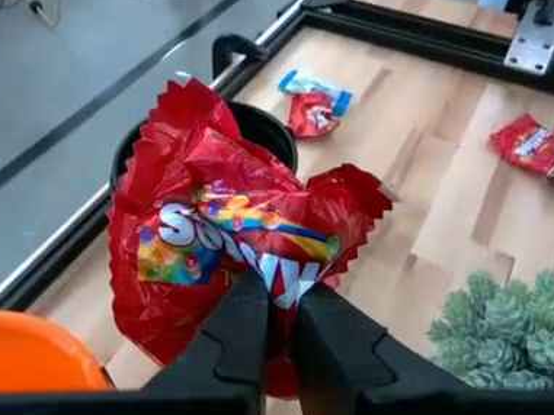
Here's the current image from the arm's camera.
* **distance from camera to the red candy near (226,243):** 0.11 meters
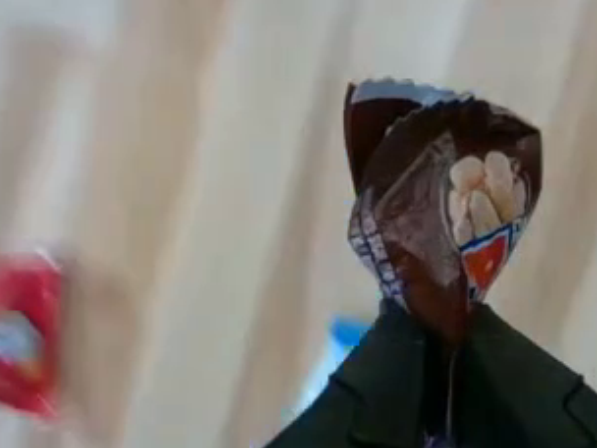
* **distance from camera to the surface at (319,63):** 0.25 meters
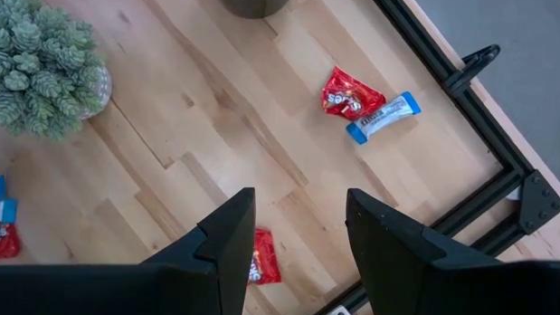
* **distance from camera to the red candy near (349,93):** 0.38 meters
